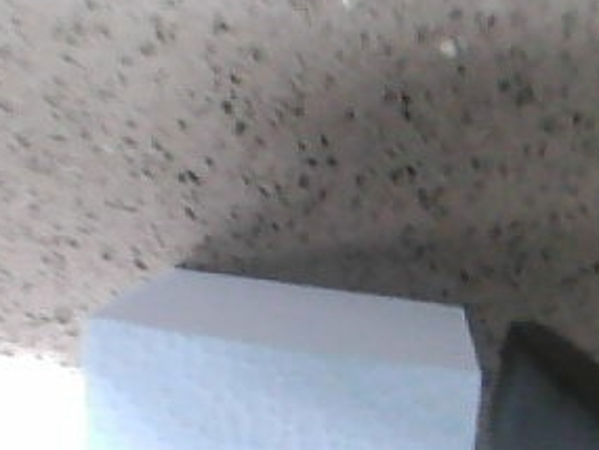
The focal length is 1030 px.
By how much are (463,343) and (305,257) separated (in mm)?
51

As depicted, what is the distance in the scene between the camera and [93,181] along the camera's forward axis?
216 millimetres

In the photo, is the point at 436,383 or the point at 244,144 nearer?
the point at 436,383

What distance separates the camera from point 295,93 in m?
0.21

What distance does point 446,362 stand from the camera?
5.94 inches

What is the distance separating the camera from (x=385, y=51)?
0.21 meters

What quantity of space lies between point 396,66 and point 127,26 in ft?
0.18

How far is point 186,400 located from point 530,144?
3.70 inches

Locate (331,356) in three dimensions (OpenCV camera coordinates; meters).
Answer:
(0.004, 0.018, 0.146)

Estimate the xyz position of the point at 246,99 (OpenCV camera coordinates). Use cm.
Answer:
(-1.1, -2.6, 21.2)

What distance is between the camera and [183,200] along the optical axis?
215 millimetres

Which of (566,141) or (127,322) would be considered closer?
(127,322)

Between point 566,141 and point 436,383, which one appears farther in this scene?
point 566,141

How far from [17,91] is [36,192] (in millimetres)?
22

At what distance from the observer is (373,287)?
0.696ft

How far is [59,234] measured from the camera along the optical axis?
0.22m

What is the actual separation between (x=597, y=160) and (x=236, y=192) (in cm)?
7.0

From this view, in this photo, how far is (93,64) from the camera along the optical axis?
0.21 meters

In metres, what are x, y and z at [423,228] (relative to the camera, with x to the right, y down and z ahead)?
(0.024, 0.000, 0.210)

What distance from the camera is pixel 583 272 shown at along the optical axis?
20.8 cm

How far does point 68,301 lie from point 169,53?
5.7 centimetres
